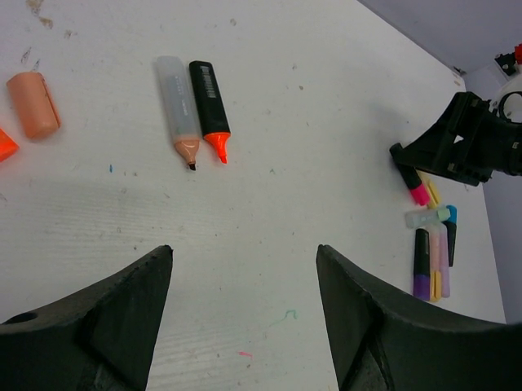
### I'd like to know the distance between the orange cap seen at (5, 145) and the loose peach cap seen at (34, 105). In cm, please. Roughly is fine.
3 cm

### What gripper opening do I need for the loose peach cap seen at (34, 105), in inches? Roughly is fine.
1 in

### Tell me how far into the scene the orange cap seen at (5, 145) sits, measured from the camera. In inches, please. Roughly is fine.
8 in

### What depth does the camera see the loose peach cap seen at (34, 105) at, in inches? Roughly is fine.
8 in

